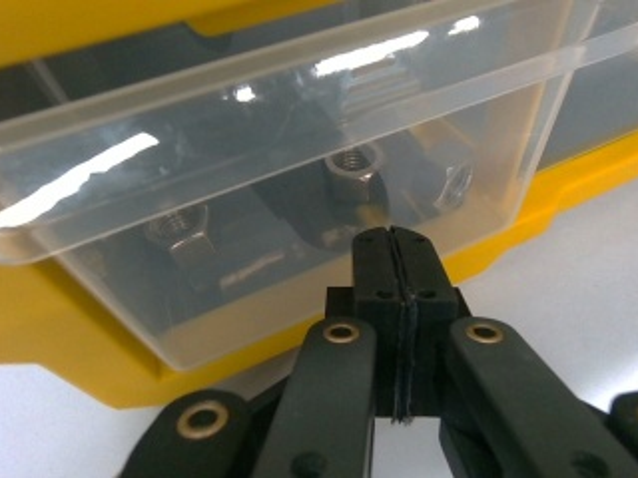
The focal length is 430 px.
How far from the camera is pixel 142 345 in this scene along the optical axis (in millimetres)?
108

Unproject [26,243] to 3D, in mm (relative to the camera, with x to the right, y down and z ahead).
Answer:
(-45, 1, 69)

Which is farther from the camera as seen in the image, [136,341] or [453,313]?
[136,341]

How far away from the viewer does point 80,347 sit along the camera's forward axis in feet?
0.312

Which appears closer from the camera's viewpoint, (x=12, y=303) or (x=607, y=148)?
(x=12, y=303)

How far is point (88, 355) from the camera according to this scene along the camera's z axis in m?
0.098

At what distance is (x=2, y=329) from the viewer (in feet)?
0.274

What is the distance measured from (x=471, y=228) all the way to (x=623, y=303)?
0.065m

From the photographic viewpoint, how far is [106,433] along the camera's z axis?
13.9 centimetres

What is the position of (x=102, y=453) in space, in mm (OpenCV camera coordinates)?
(-66, 66, 135)

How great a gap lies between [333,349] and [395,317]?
0.051 ft

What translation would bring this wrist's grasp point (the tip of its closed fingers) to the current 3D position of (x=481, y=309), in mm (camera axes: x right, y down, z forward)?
(40, 18, 37)

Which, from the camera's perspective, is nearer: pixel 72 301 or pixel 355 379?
pixel 355 379

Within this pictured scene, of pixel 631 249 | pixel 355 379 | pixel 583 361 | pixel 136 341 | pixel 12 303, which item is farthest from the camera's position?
pixel 631 249

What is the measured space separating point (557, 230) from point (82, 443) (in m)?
0.183

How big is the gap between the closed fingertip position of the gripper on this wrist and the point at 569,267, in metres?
0.087

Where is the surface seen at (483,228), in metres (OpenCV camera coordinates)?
(0.053, -0.004, 0.136)

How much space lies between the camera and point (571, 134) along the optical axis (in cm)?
14.8

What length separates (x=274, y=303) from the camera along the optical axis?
0.106 meters

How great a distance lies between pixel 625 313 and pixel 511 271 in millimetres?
39

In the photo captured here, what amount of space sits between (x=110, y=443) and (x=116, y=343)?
0.058 meters

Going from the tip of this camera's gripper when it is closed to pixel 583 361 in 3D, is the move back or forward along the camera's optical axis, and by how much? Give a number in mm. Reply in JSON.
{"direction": "forward", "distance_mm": 22}

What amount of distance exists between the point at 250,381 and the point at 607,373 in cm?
11.2

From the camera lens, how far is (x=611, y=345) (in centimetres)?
13.5

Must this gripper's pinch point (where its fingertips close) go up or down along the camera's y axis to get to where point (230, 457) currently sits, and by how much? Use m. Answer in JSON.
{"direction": "down", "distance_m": 0.020}

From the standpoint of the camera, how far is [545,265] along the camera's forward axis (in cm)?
15.6

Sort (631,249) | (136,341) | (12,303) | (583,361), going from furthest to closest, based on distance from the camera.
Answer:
(631,249) → (583,361) → (136,341) → (12,303)
